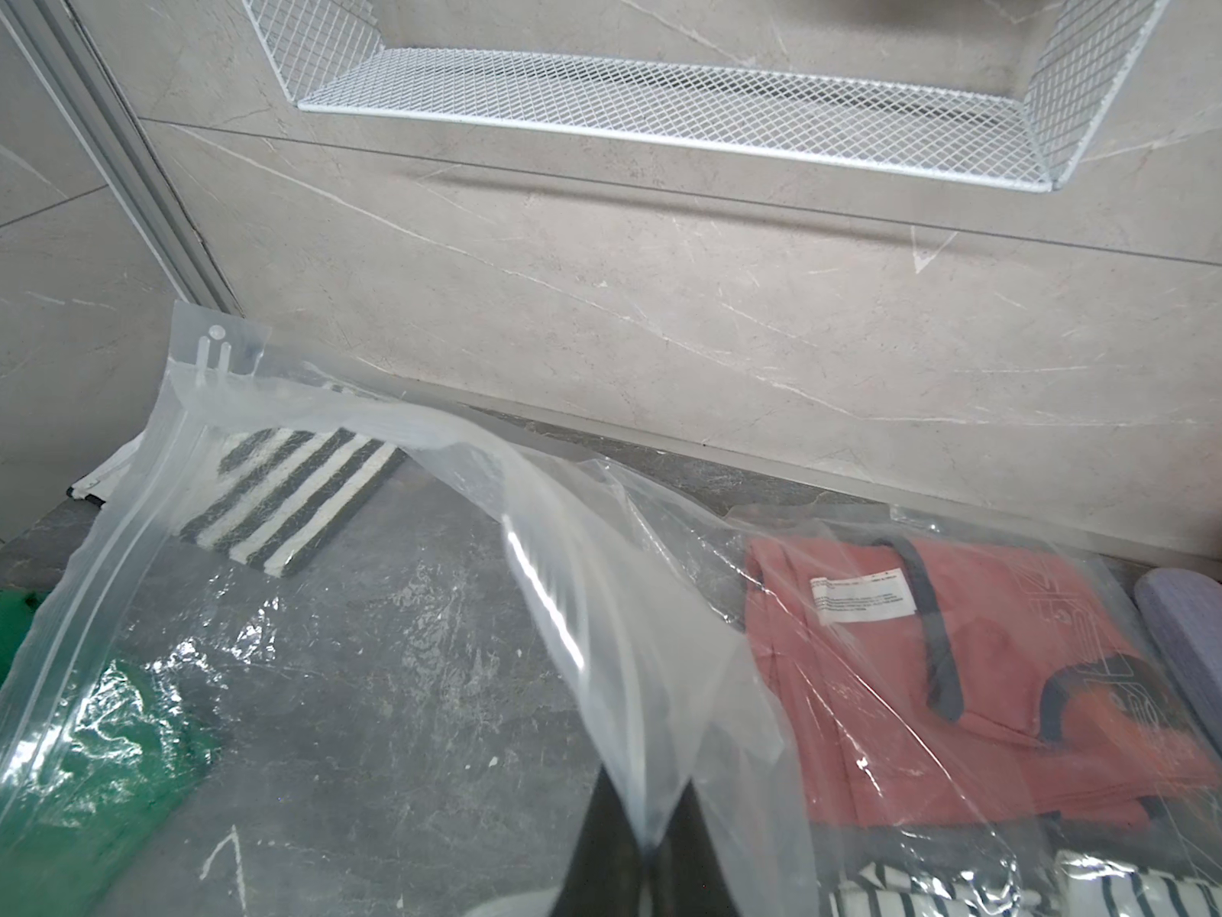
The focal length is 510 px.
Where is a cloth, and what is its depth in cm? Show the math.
Position in the image: (896, 766)
Edges: (981, 545), (981, 821)
Span in the image = 821 - 545 = 276 px
Actual span ~ 19.3 cm
Depth = focal length * actual span / span in the image = 510 * 19.3 / 276 = 35.7 cm
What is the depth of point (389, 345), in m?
0.588
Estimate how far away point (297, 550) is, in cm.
43.0
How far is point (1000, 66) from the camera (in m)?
0.290
